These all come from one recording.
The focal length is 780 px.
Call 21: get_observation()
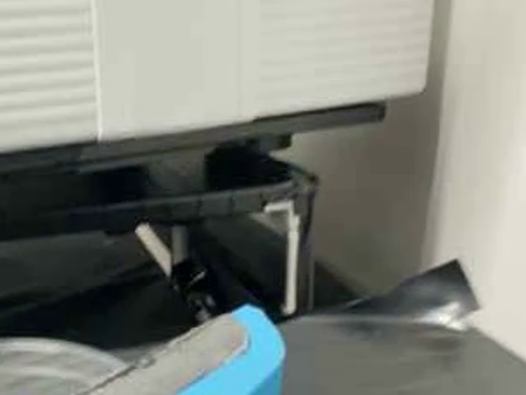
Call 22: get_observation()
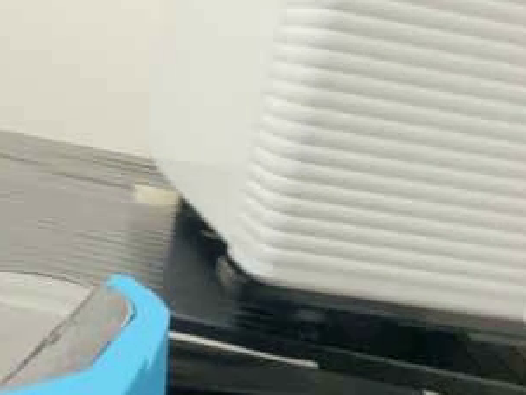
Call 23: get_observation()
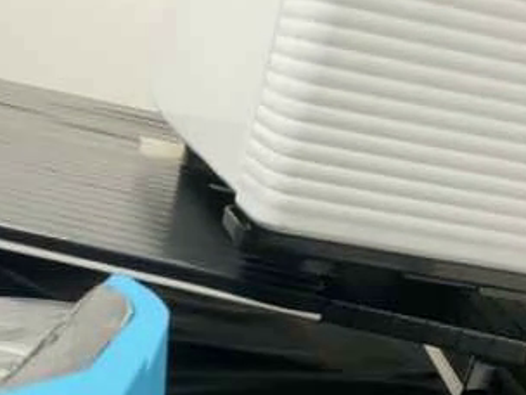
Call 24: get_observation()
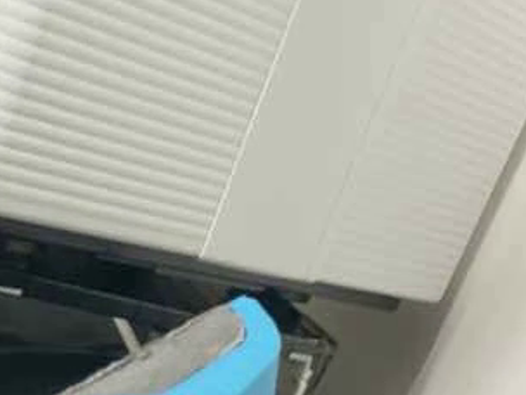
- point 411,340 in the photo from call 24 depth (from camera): 21.4 in
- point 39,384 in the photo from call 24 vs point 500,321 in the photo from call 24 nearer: point 500,321 in the photo from call 24
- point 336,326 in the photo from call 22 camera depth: 16.6 in
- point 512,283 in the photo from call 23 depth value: 14.0 in
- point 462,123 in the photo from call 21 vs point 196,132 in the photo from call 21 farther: point 462,123 in the photo from call 21
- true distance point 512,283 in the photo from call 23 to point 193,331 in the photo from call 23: 15.9 in
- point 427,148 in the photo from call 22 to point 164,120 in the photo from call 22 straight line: 12.5 in
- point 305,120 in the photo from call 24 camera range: 15.6 in
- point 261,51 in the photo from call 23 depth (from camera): 13.7 in
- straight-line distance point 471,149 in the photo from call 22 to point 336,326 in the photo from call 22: 5.2 in
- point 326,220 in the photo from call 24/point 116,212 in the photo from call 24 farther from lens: point 326,220 in the photo from call 24
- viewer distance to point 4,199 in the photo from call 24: 13.2 in
